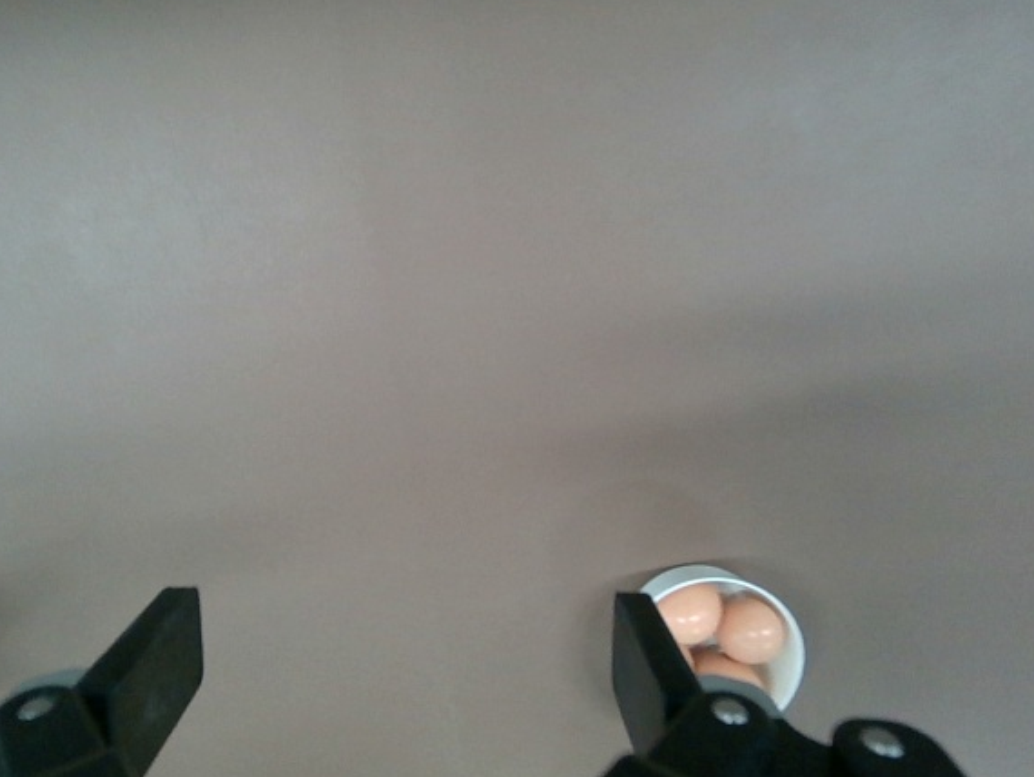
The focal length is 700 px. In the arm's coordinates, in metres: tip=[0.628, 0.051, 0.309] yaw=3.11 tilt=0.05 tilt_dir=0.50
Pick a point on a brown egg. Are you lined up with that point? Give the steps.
Brown egg: at (712, 661)
Spot straight below the gripper: (458, 374)
Error right in the image ≈ 0.168 m
Error up in the image ≈ -0.191 m
Image right, in the arm's axes = (cos(yaw), sin(yaw)) = (cos(3.11), sin(3.11)) = (-1.000, 0.032)
Image up, in the arm's axes = (-sin(yaw), cos(yaw)) = (-0.032, -1.000)
Move = error right · image right + error up · image up = 0.168 · (-1.000, 0.032) + (-0.191) · (-0.032, -1.000) = (-0.162, 0.196) m
Goal = tip + move = (0.628, 0.051) + (-0.162, 0.196) = (0.466, 0.247) m
Distance to move = √((-0.162)² + 0.196²) = 0.254 m
Lined up (within 0.02 m)? 0.254 ≥ 0.02, so no
